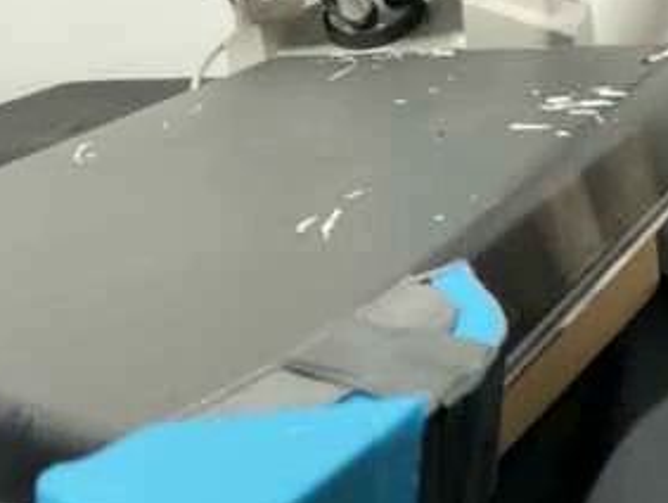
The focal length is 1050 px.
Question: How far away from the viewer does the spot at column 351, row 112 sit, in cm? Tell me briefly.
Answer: It's about 44.0 centimetres away.

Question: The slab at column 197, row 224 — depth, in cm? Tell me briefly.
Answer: Maybe 33.9 centimetres.

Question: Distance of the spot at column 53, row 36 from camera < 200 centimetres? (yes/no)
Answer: yes

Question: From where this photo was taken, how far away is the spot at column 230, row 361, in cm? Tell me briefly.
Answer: Approximately 24.2 centimetres.

